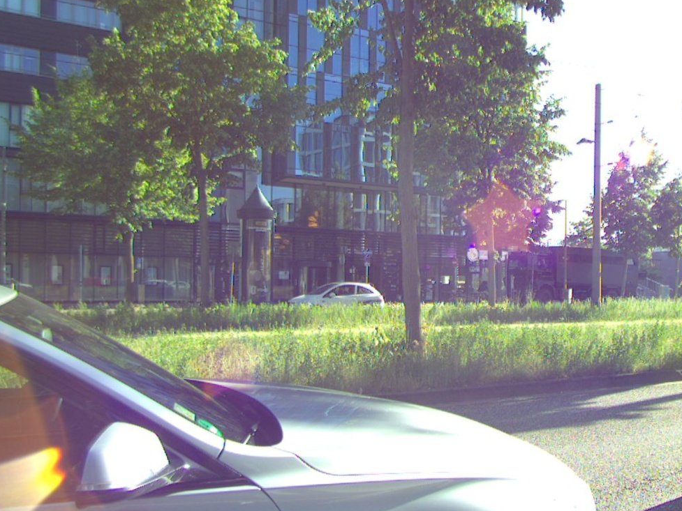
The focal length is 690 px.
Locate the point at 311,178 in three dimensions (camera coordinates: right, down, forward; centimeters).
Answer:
(-194, -509, 4770)

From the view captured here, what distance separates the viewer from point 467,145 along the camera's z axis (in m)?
21.6

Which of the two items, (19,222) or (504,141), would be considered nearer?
(504,141)

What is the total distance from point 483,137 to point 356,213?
107 ft

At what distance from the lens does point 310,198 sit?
177ft

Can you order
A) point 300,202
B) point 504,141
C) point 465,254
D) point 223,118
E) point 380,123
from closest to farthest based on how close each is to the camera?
point 380,123
point 223,118
point 504,141
point 465,254
point 300,202

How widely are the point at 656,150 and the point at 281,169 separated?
79.3ft

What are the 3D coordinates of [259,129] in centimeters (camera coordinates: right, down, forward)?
(-223, -338, 1950)

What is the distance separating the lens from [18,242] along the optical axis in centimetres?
4068

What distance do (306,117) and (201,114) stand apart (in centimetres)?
1016

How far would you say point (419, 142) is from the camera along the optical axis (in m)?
24.7

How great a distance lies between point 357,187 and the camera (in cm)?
5279

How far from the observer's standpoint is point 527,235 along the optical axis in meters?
38.7

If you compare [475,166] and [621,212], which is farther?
[621,212]

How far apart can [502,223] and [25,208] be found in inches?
1052

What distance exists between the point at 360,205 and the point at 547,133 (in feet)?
107

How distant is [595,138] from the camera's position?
26217mm

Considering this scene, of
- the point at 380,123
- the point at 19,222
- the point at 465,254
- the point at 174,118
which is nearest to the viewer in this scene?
the point at 380,123

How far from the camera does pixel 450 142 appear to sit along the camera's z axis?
21.3 metres

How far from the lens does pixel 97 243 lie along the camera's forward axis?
42.5 metres

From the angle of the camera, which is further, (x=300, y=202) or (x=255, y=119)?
(x=300, y=202)

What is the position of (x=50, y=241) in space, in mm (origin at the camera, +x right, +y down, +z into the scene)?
(-16559, -760, 41207)

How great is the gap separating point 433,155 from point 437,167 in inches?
25.9
